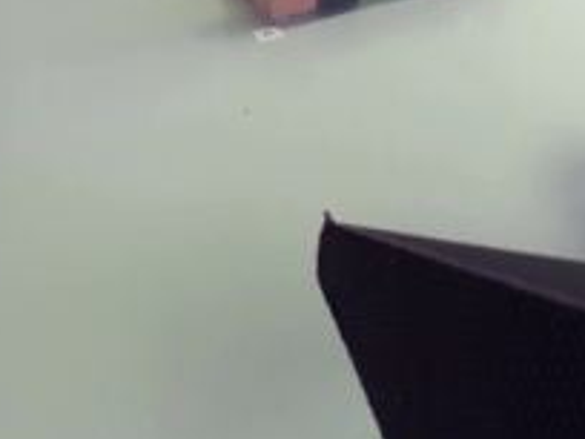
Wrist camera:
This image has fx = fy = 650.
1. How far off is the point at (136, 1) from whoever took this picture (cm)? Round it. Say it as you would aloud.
forty-five centimetres
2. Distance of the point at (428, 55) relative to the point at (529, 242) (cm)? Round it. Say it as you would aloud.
fifteen centimetres
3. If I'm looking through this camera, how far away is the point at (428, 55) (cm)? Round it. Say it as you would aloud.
forty centimetres
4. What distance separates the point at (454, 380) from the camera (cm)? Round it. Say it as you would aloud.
eight centimetres
